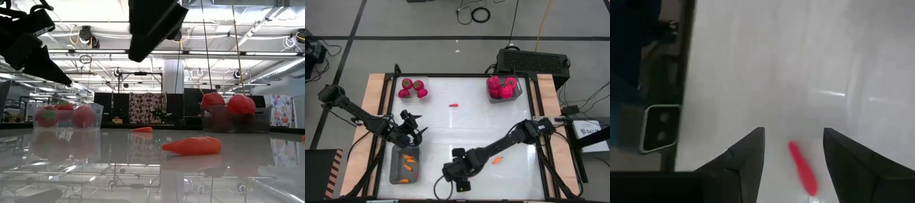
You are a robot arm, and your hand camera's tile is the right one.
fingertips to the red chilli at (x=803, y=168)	3.4 in.
